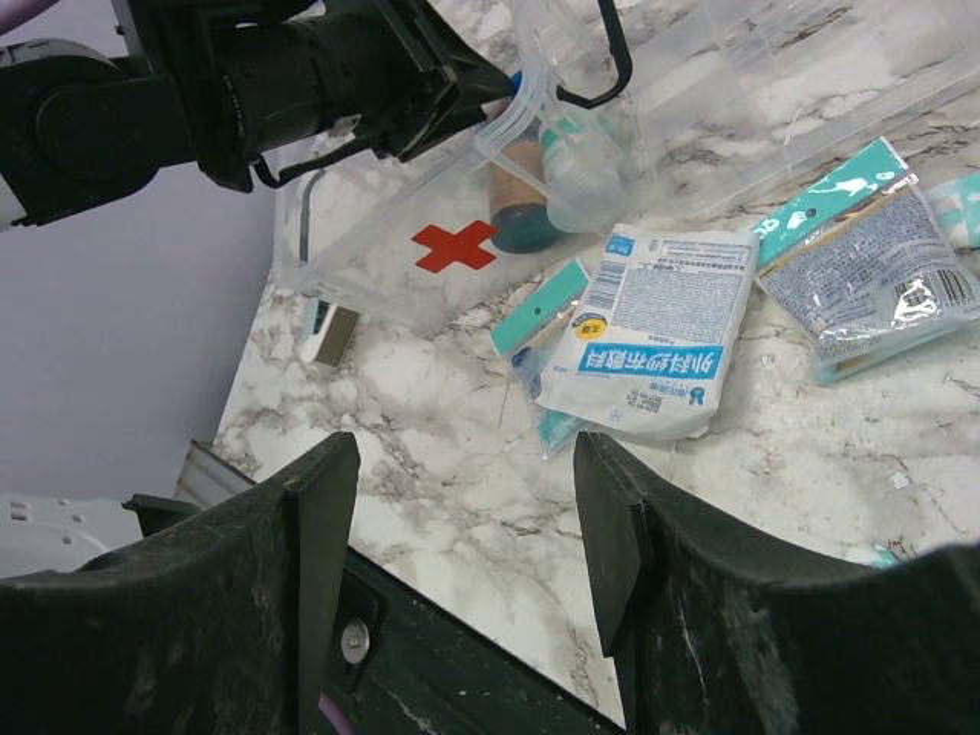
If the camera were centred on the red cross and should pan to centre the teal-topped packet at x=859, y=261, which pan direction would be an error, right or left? Left.
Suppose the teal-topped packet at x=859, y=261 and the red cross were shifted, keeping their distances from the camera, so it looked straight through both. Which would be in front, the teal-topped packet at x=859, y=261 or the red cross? The teal-topped packet.
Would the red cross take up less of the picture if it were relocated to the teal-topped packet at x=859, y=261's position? No.
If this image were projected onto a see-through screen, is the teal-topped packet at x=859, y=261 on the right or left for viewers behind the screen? Left.
